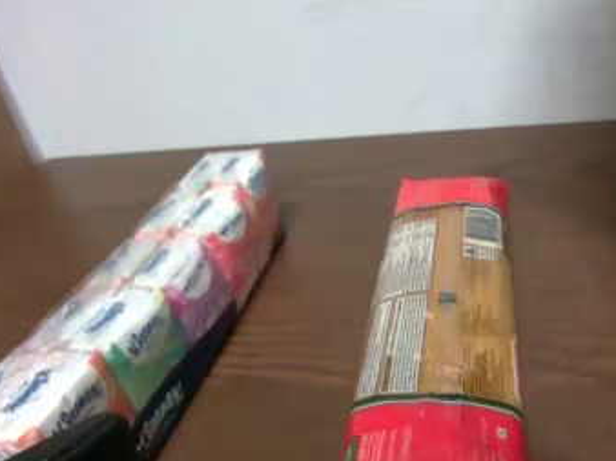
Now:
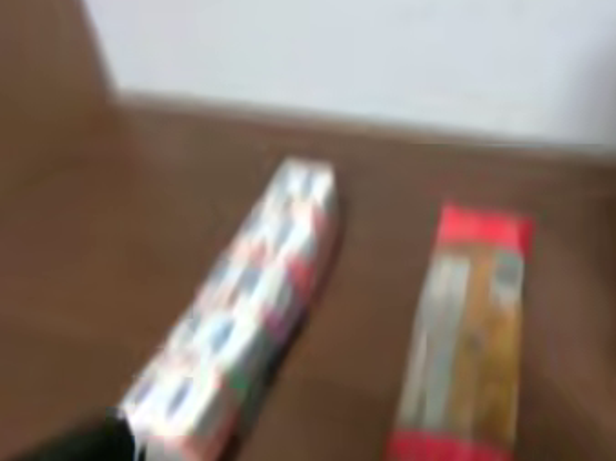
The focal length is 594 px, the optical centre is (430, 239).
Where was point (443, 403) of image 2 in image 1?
[417, 365]
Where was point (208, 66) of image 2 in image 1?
[131, 106]
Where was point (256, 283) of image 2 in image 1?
[159, 263]
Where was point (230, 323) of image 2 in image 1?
[119, 303]
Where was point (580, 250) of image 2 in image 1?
[566, 208]
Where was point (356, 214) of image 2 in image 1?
[300, 216]
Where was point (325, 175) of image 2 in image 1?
[251, 159]
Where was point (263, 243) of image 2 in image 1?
[171, 226]
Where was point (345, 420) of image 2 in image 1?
[290, 422]
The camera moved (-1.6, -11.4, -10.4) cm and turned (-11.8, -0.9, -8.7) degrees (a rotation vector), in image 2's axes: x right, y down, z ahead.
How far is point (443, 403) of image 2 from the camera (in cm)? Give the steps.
In image 1: (417, 365)
Lens distortion: small
Corrected for the turn = (417, 365) rotated by (11.8, 0.9, 8.7) degrees = (417, 239)
Disparity in y = 239 - 403 = -164 px
Pixels from centre = 239 - 239 = 0 px
Depth = (focal length * move down - pixels from centre * move ahead) / disparity = (594 * (-11.4) - 0 * (-10.4)) / (-164) = (-6771.6 - 0) / (-164) = -6771.6 / (-164) = 41.3 cm
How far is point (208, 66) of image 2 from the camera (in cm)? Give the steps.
In image 1: (131, 106)
Lens distortion: small
Corrected for the turn = (131, 106) rotated by (11.8, 0.9, 8.7) degrees = (154, -77)
Disparity in y = -77 - 66 = -143 px
Pixels from centre = -77 - 239 = -316 px
Depth = (focal length * move down - pixels from centre * move ahead) / disparity = (594 * (-11.4) - (-316) * (-10.4)) / (-143) = (-6771.6 - 3286.4) / (-143) = -10058 / (-143) = 70.3 cm
